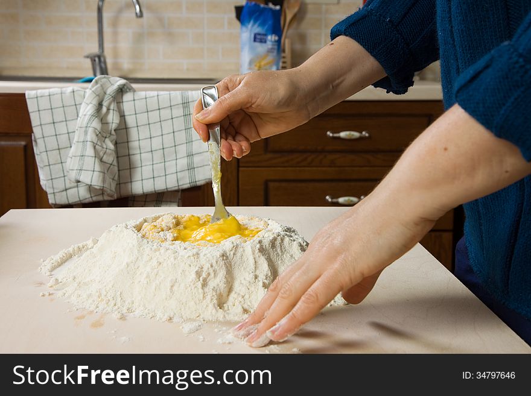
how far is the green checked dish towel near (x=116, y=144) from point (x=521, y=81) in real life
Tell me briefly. Estimated: 3.7 feet.
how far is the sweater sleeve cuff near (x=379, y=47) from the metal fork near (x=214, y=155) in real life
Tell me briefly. Estimated: 0.9 feet.
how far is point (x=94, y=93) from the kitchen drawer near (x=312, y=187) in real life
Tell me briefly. Estimated: 1.8 feet.
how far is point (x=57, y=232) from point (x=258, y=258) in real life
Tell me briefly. Estimated: 1.2 feet.
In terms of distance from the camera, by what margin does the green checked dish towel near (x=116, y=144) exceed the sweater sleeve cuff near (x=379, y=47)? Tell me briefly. by 2.2 feet
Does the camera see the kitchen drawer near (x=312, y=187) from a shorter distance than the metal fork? No
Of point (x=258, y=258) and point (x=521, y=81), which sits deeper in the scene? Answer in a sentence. Point (x=258, y=258) is farther.
